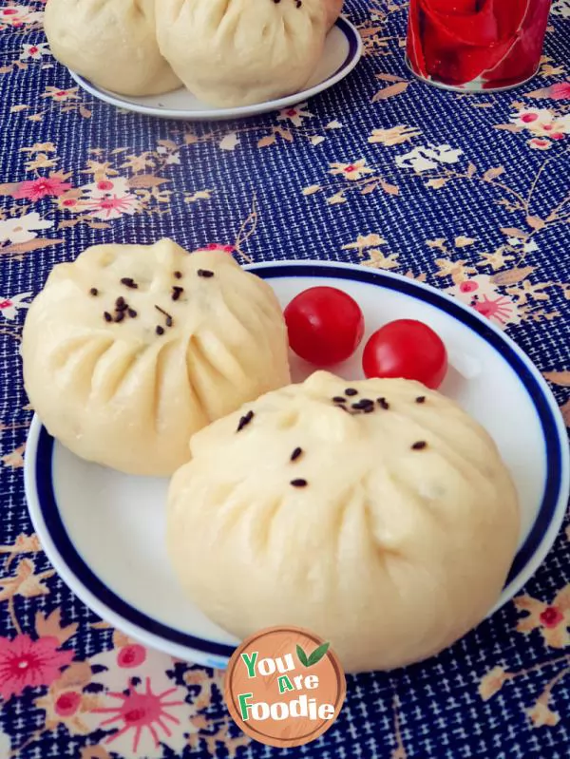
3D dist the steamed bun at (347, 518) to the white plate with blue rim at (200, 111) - 27.1 cm
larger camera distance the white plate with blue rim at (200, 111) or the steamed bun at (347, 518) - The white plate with blue rim
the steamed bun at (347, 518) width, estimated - 9.4 cm
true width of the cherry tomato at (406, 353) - 2.8 cm
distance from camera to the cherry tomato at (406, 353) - 35.4 cm
